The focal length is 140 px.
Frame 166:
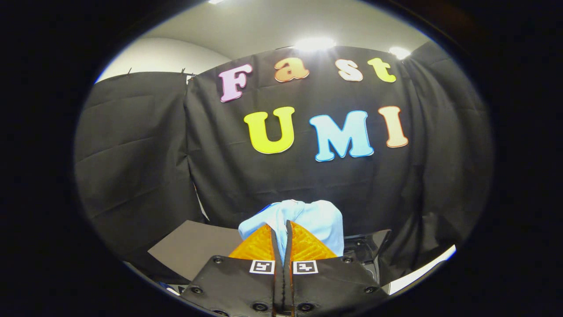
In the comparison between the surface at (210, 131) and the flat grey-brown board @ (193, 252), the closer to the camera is the flat grey-brown board @ (193, 252).
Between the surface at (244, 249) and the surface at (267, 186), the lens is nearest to the surface at (244, 249).
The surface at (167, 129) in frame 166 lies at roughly 71.0 centimetres from the camera.
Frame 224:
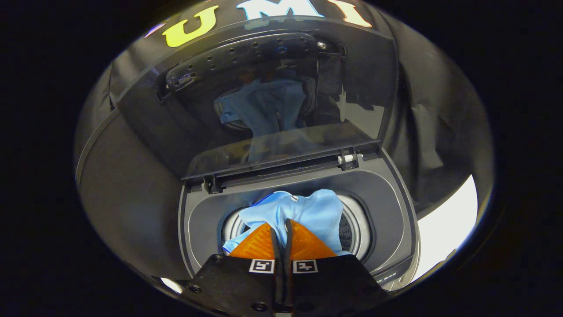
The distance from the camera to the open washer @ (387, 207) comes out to 16.2 centimetres.
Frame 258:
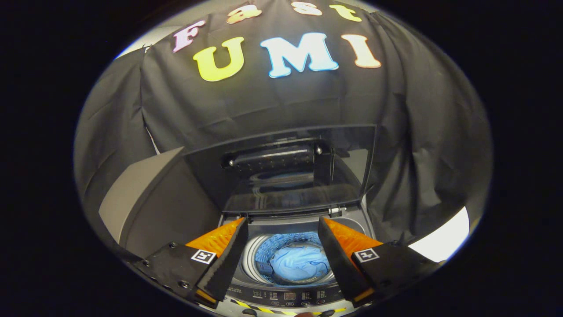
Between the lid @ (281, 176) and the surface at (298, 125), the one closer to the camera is the lid @ (281, 176).
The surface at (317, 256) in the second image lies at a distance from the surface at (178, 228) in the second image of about 22.8 centimetres.
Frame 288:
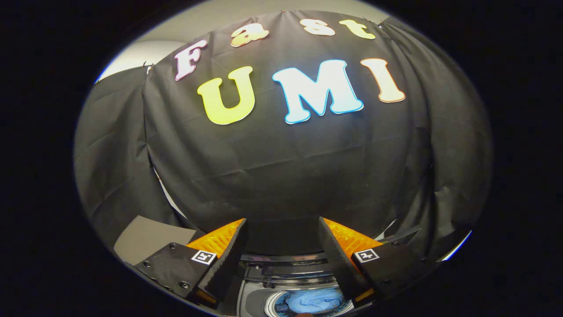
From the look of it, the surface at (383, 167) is 61.5 centimetres from the camera.
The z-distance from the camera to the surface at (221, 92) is 60.9 centimetres.
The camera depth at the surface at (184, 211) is 75.1 centimetres.
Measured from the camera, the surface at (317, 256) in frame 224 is 7.5 centimetres away.
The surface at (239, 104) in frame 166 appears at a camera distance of 87.6 centimetres.
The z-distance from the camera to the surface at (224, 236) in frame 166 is 41.3 centimetres.
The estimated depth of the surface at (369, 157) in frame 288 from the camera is 61.0 centimetres.
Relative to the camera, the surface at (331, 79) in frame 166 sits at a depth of 72.8 centimetres.
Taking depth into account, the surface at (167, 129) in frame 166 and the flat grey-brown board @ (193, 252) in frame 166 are 88.3 centimetres apart.
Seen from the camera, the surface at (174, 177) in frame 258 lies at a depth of 23.2 centimetres.
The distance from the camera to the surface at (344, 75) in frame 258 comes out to 55.3 centimetres.
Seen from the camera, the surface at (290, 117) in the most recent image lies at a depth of 61.2 centimetres.
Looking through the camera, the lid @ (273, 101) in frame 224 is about 13.2 centimetres away.
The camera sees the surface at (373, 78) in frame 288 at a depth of 46.3 centimetres.
